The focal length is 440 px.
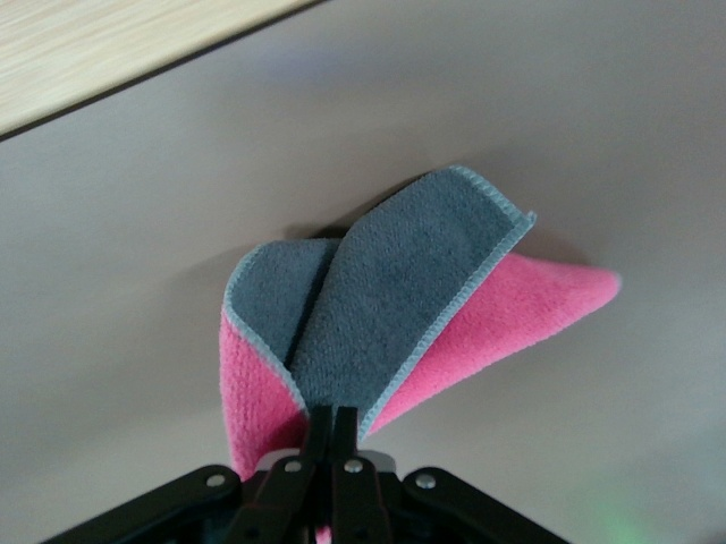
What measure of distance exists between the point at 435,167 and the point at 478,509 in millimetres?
166

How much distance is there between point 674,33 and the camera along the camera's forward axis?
218 mm

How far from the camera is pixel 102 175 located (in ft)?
0.643

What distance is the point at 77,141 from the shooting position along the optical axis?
189 millimetres

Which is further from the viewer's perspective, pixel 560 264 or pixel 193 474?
pixel 560 264

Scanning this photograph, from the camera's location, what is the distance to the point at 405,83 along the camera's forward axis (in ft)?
0.669

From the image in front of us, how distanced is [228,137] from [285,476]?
0.491 feet

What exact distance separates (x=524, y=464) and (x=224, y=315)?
28.2 centimetres

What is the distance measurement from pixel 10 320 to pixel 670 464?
49.6 centimetres

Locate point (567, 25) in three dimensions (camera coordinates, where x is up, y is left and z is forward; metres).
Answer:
(0.118, -0.096, 0.206)

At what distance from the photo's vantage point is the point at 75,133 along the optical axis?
18.7cm

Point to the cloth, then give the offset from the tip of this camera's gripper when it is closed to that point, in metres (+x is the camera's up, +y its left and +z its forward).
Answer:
(386, 307), offset (0.045, -0.020, 0.028)

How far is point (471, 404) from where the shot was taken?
303 millimetres

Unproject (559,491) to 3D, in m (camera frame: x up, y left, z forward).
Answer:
(-0.184, -0.164, 0.368)

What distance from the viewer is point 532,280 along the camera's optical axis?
0.228m

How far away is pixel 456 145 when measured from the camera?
0.221m

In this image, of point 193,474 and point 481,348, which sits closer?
point 193,474

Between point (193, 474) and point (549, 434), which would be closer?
point (193, 474)
